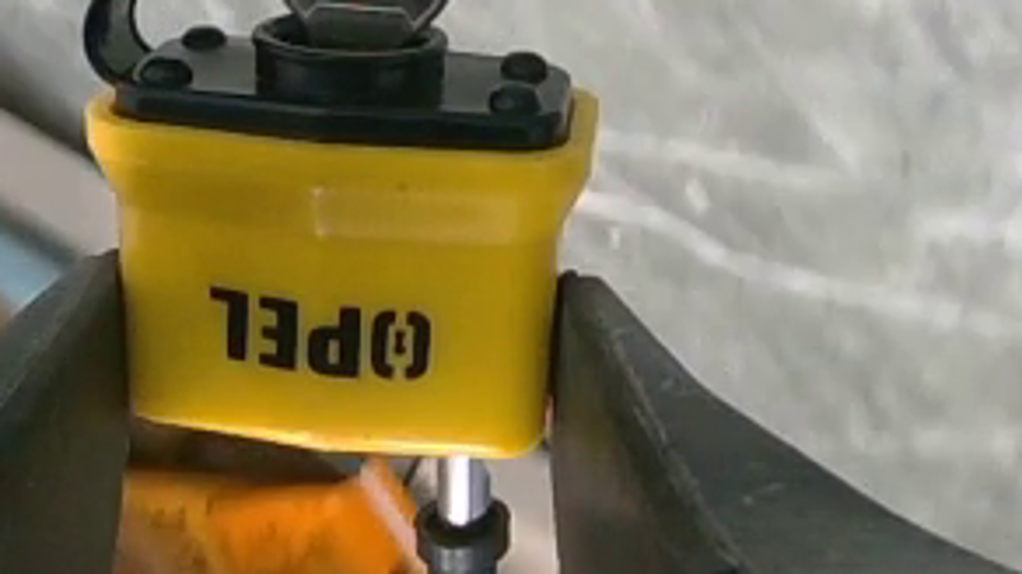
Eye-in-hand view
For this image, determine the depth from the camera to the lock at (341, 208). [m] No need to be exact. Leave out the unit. 0.13
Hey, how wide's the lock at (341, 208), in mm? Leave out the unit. 43
